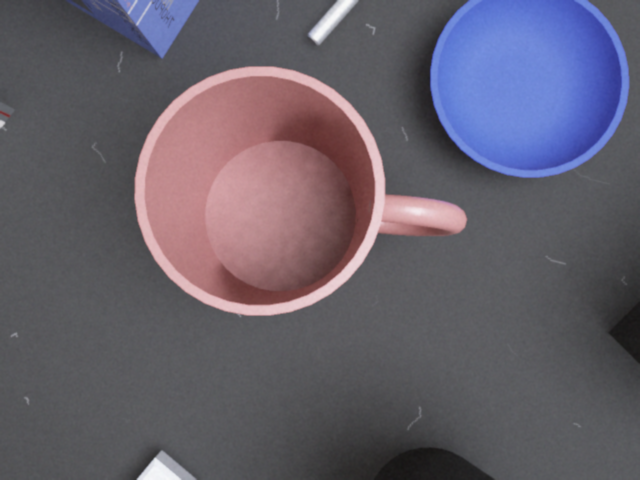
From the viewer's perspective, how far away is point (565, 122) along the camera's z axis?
0.902ft

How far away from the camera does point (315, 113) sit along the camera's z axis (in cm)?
20.9

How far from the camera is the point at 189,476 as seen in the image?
26.8 centimetres

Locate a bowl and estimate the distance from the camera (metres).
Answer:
[529, 83], 0.277 metres

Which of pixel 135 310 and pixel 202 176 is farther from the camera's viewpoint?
pixel 135 310

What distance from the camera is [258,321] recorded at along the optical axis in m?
0.276

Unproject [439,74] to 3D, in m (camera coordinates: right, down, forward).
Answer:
(0.056, -0.078, 0.264)

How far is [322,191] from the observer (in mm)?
275

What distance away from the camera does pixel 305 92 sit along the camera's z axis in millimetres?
188

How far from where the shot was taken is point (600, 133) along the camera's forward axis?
0.259 meters

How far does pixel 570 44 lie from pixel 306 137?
138 millimetres

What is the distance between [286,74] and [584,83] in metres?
0.169

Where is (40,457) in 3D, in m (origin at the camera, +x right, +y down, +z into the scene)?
(-0.136, 0.106, 0.273)

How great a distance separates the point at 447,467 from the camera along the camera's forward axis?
0.750 feet

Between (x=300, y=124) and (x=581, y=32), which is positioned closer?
(x=300, y=124)

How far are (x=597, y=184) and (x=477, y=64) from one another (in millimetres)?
85

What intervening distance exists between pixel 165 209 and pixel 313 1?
14.6 cm
